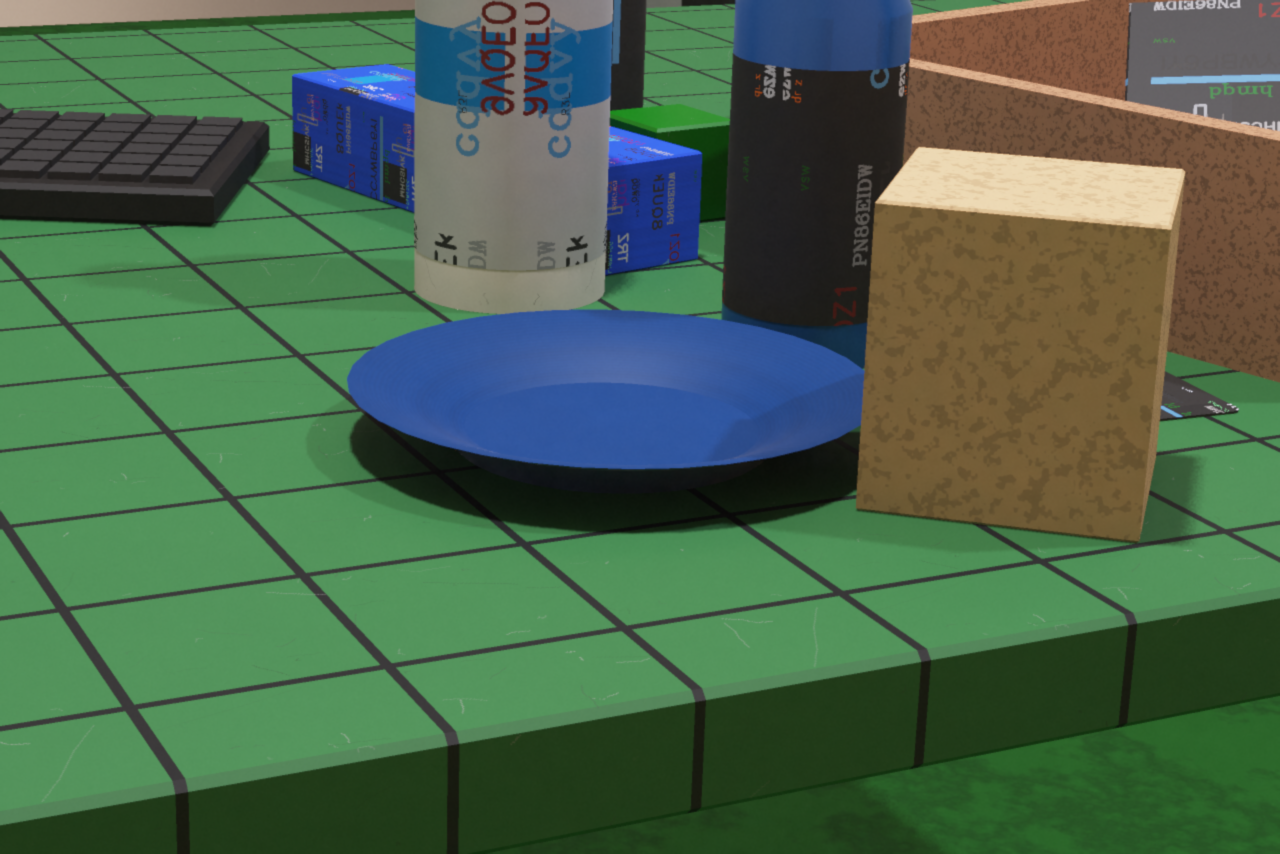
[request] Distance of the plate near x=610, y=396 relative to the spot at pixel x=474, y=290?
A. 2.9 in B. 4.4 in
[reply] B
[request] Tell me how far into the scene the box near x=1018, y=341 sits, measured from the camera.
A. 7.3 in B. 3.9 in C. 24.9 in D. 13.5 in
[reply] C
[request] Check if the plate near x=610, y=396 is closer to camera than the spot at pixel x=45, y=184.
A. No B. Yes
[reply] B
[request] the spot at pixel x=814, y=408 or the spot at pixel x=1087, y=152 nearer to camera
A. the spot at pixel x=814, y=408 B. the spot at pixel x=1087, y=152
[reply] A
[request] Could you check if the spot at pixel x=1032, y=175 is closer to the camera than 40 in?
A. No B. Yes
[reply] B
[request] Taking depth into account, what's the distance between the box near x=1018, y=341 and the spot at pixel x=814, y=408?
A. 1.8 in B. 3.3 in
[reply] B
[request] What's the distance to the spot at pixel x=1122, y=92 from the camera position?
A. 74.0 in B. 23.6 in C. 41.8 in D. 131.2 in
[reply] C
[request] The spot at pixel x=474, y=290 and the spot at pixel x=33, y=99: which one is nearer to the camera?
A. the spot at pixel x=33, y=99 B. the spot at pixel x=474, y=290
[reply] B
